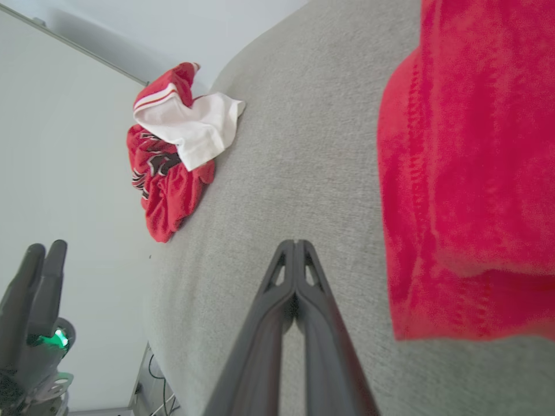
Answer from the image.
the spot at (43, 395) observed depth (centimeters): 17.8
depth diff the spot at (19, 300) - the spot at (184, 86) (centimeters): -11.0
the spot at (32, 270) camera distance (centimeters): 18.7
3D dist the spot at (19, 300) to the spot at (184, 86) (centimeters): 21.6
